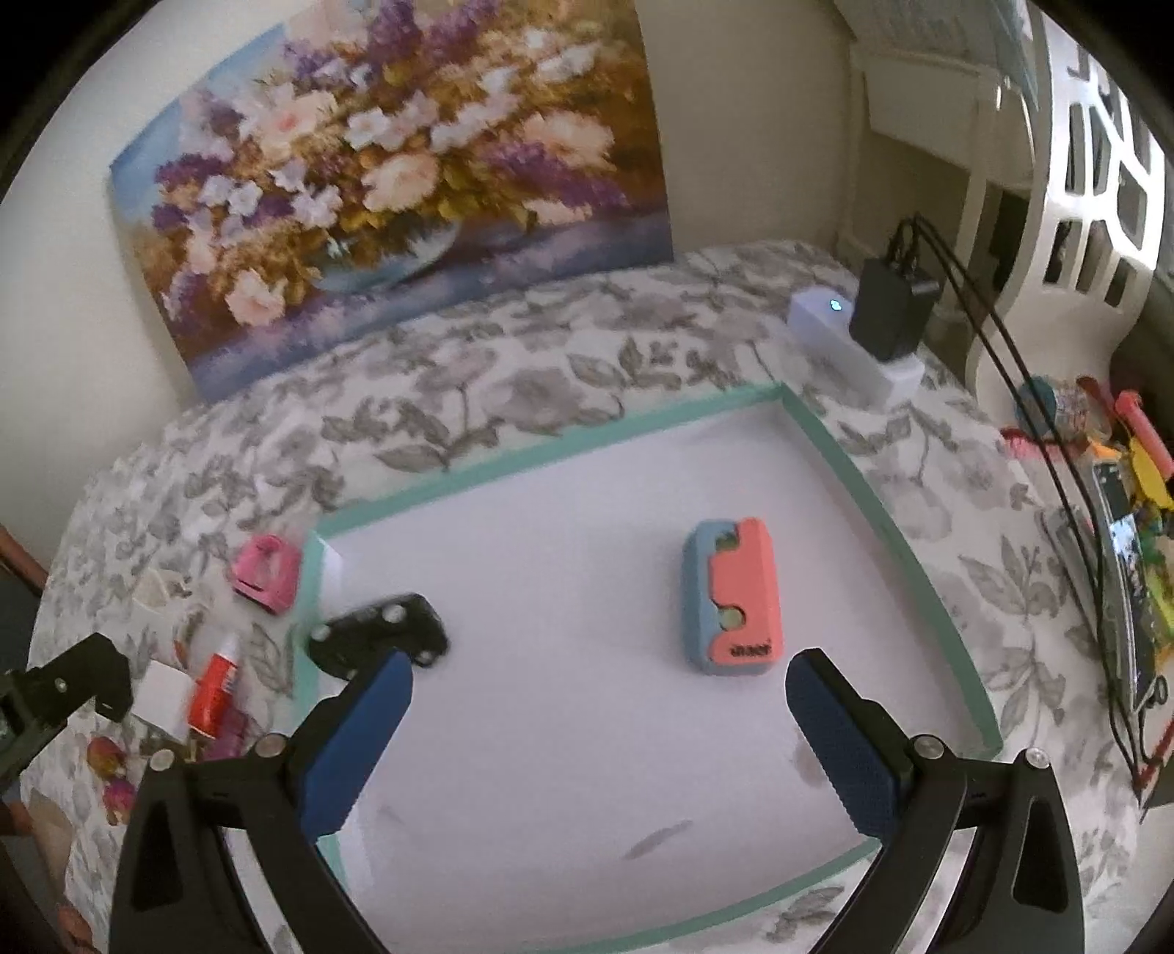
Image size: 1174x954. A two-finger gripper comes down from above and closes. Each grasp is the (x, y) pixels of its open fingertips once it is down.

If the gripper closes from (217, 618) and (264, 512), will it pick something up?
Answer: No

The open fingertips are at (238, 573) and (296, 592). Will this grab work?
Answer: Yes

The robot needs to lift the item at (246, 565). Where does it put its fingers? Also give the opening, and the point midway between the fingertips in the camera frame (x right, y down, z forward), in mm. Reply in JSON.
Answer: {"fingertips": [[243, 624], [299, 523]], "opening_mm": 81, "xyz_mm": [-216, 37, 242]}

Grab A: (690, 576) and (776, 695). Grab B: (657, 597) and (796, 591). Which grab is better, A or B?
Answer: B

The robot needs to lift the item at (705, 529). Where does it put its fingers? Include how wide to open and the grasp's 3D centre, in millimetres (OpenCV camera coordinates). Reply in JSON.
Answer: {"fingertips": [[660, 602], [794, 599]], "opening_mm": 63, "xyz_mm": [61, 38, 197]}

